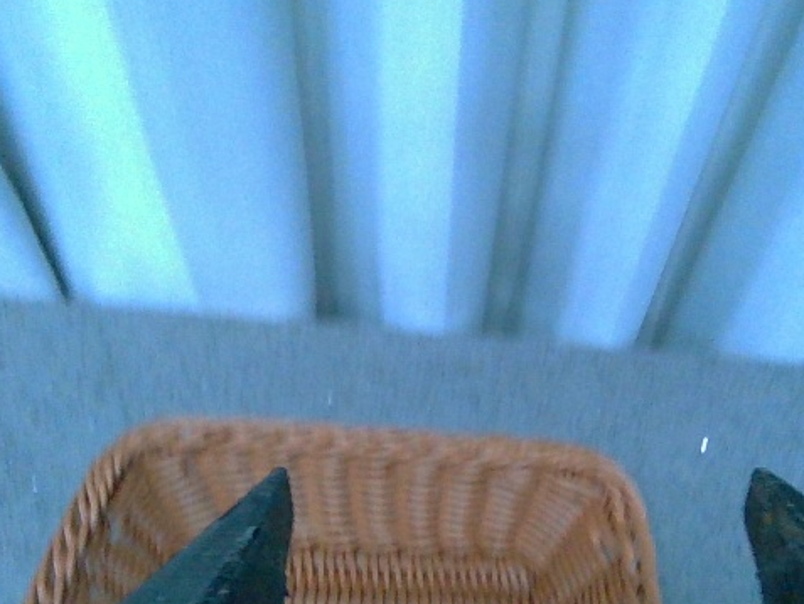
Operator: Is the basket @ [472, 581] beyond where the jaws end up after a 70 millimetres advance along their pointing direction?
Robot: Yes
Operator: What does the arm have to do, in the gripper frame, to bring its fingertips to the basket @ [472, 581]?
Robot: Right by 1 millimetre, down by 192 millimetres, forward by 144 millimetres
